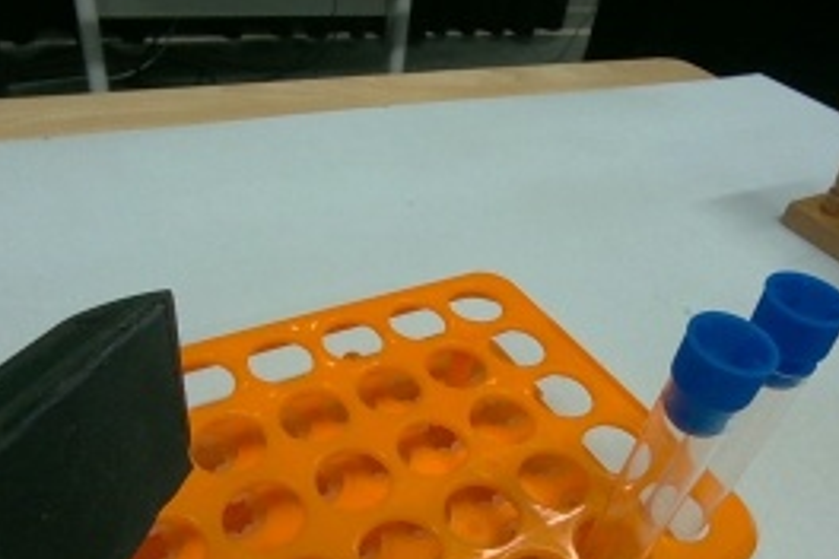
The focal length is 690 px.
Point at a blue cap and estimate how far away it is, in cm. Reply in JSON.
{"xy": [726, 357], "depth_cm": 12.5}
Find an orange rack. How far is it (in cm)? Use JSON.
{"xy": [357, 551], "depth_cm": 15.3}
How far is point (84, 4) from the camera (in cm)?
144.4
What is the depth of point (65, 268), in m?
0.281
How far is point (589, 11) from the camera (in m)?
2.732
